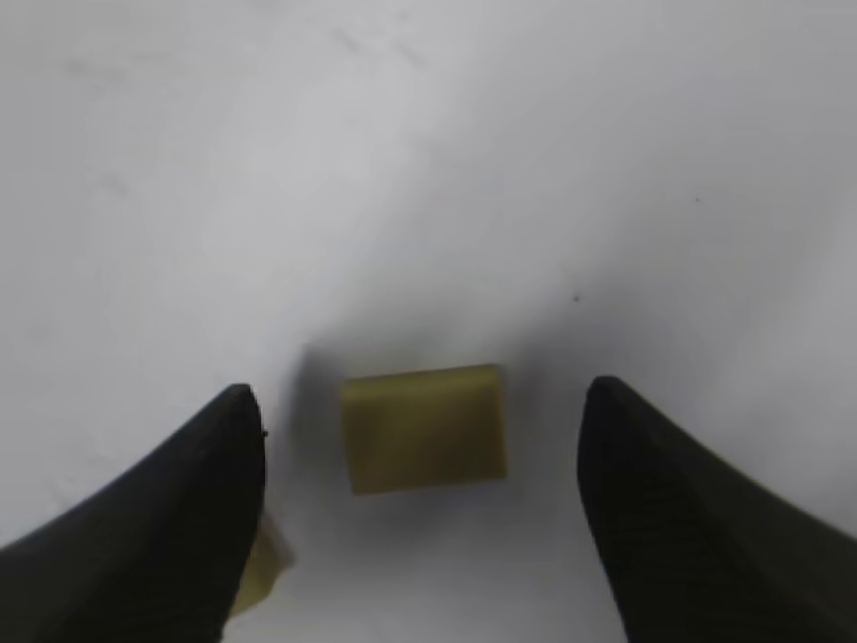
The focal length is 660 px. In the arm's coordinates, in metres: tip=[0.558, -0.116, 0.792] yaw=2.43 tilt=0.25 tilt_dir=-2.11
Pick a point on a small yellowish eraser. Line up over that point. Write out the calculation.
Small yellowish eraser: at (422, 427)
Spot straight below the gripper: (425, 427)
Offset right in the image ~ -0.001 m
Offset up in the image ~ -0.001 m
Image right, in the arm's axes = (cos(yaw), sin(yaw)) = (cos(2.43), sin(2.43)) = (-0.757, 0.653)
Image up, in the arm's axes = (-sin(yaw), cos(yaw)) = (-0.653, -0.757)
Move = offset right * image right + offset up * image up = -0.001 * (-0.757, 0.653) + (-0.001) * (-0.653, -0.757) = (0.001, 0.000) m
New position = tip + move = (0.558, -0.116) + (0.001, 0.000) = (0.559, -0.116) m
Distance to move = sqrt(0.001**2 + 0.000**2) = 0.001 m
Already lined up (within 0.02 m)? 0.001 < 0.02, so yes
